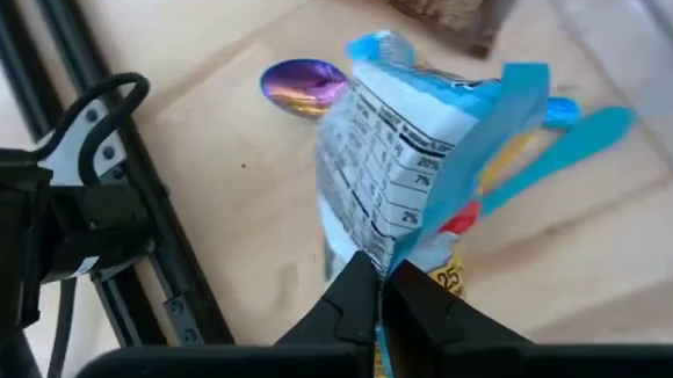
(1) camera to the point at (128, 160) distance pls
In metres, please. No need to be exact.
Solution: 0.25m
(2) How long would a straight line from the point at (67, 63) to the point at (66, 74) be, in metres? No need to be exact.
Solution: 0.01m
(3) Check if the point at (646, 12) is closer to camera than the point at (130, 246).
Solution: Yes
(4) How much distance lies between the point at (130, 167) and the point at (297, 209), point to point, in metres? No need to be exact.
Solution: 0.12m
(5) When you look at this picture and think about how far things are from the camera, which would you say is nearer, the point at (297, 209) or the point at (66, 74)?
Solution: The point at (297, 209)
